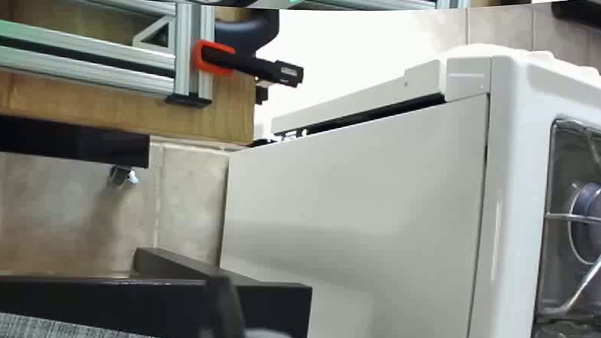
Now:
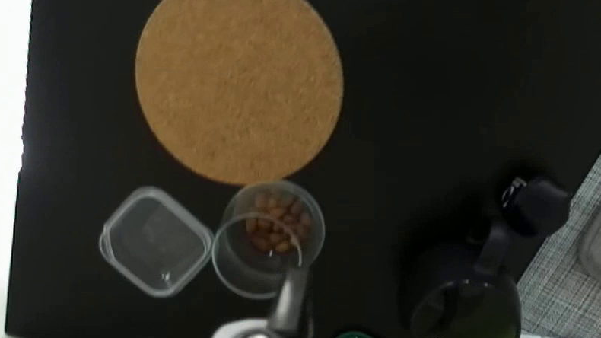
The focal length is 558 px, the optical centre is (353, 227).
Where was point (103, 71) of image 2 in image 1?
out of view
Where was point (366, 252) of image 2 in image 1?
out of view
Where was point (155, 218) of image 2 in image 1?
out of view
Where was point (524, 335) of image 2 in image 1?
out of view
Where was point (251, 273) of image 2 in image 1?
out of view
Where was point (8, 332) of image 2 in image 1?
out of view
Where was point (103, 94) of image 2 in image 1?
out of view
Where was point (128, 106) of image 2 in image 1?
out of view
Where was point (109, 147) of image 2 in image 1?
out of view
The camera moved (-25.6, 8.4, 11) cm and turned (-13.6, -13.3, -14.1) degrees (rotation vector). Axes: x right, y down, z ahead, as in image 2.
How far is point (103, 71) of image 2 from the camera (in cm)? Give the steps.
Match in image 1: out of view, so can't triangulate
Depth by eye ~ 49.9 cm
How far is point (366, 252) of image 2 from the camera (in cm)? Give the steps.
Match in image 1: out of view, so can't triangulate
Depth by eye ~ 53.8 cm
